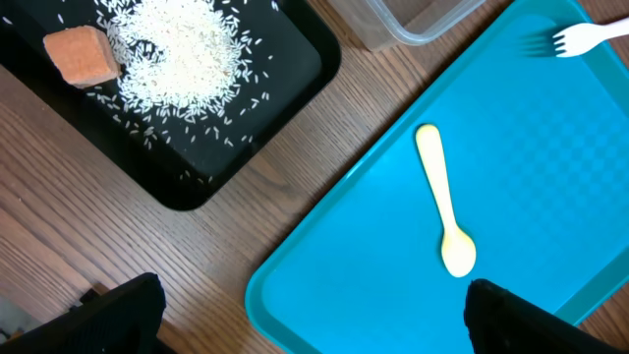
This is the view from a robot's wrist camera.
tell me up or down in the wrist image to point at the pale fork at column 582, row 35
Up
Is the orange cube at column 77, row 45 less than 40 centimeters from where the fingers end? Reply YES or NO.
YES
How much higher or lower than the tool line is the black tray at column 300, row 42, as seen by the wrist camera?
5.6 centimeters up
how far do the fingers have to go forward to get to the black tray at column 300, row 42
Roughly 22.3 centimeters
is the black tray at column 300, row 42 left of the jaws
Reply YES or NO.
YES
